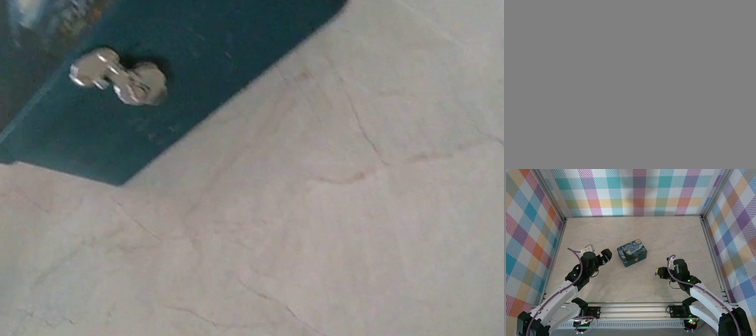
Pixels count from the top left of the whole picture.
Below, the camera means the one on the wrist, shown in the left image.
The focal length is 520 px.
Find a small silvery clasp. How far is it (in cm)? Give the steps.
Pixel: (116, 77)
Edges: (75, 62), (165, 91)
Size in pixels = sqrt((165 - 75)^2 + (91 - 62)^2) = 95 px
True size ≈ 3.9 cm
Distance = focal length * true size / size in pixels = 520 * 3.9 / 95 = 21.3 cm
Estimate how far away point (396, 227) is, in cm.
17.5
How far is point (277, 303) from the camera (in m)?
0.202
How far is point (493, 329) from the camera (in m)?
0.149
